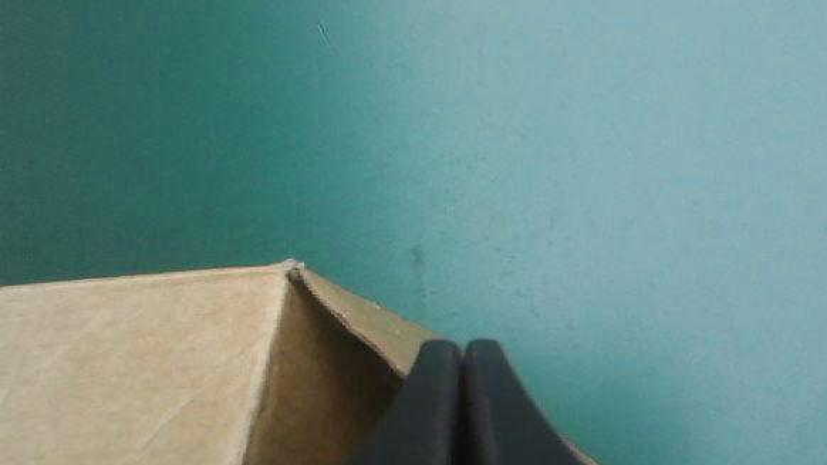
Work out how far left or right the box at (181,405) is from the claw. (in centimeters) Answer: 5.7 cm left, more or less.
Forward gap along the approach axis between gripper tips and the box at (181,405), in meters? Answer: 0.017 m or so.
